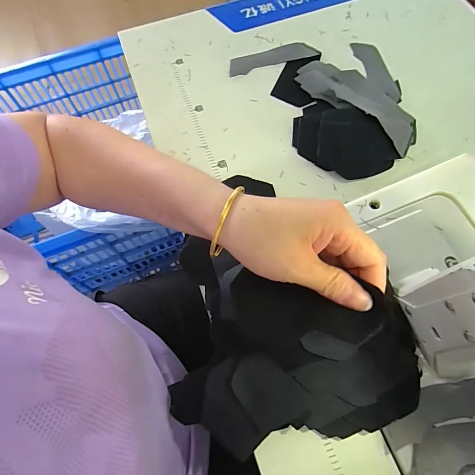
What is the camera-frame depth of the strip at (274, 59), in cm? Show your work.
Edge pixels: (229, 75), (319, 51)
Actual size across the line of sight ≈ 13.7 cm
Apparent size = √((319 - 229)² + (75 - 51)²) = 93 px
Focal length ≈ 330 px
Depth = focal length · actual size / apparent size = 330 · 13.7 / 93 = 48.6 cm
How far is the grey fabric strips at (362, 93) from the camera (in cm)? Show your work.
Edge pixels: (303, 66), (415, 143)
Actual size across the line of sight ≈ 18.4 cm
Apparent size = √((415 - 303)² + (143 - 66)²) = 136 px
Depth = focal length · actual size / apparent size = 330 · 18.4 / 136 = 44.6 cm
